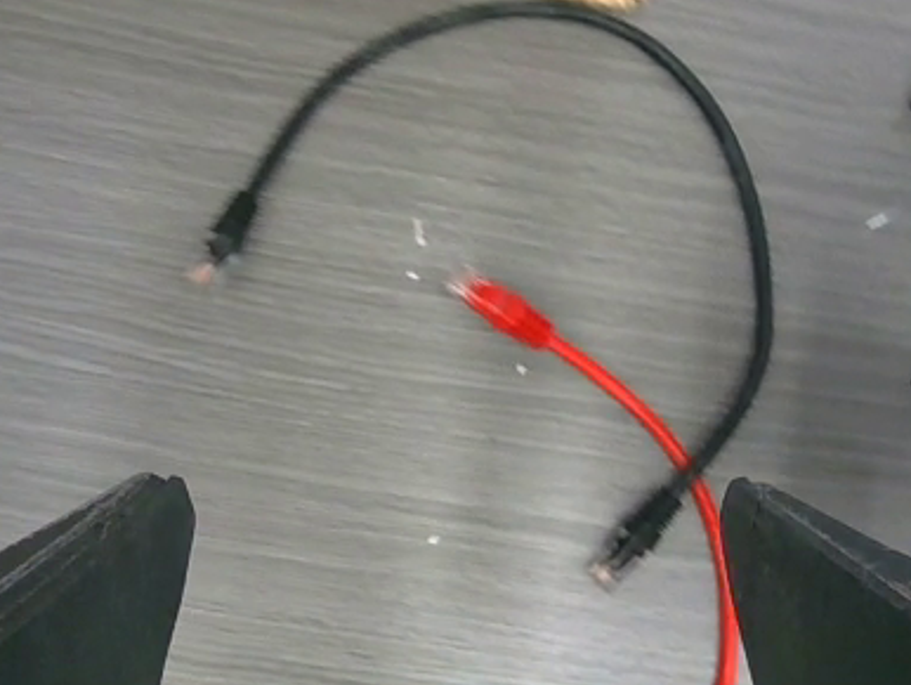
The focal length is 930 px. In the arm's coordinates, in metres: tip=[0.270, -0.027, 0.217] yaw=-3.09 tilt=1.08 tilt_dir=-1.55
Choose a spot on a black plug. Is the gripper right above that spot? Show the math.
Black plug: at (640, 532)
Where the gripper would land: (427, 542)
Error right in the picture ≈ 0.078 m
Error up in the picture ≈ 0.004 m
Picture right, in the arm's axes = (cos(yaw), sin(yaw)) = (cos(-3.09), sin(-3.09)) = (-0.999, -0.052)
Picture up, in the arm's axes = (-sin(yaw), cos(yaw)) = (0.052, -0.999)
Move = error right * picture right + error up * picture up = 0.078 * (-0.999, -0.052) + 0.004 * (0.052, -0.999) = (-0.078, -0.008) m
New position = tip + move = (0.270, -0.027) + (-0.078, -0.008) = (0.192, -0.035) m
Distance to move = sqrt((-0.078)^2 + (-0.008)^2) = 0.078 m
Lined up (within 0.02 m)? 0.078 >= 0.02, so no
